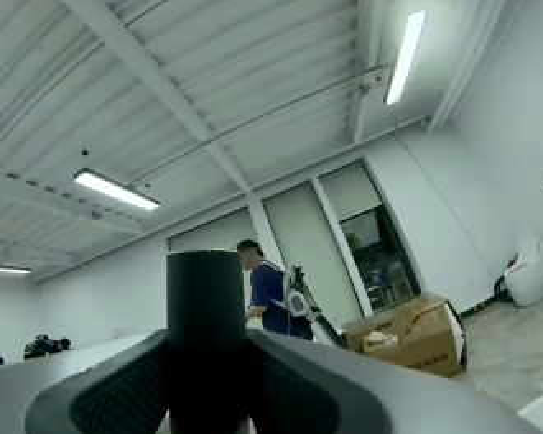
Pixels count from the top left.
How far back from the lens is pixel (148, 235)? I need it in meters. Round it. Estimated at 3.96 meters.
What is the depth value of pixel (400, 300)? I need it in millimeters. It's 3350 millimeters away.
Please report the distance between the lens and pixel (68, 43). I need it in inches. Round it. Close to 39 inches.
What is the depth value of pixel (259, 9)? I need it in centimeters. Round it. Close to 141 centimeters.
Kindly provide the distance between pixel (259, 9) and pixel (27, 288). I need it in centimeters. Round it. That's roughly 670 centimeters.
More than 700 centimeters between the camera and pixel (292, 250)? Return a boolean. false
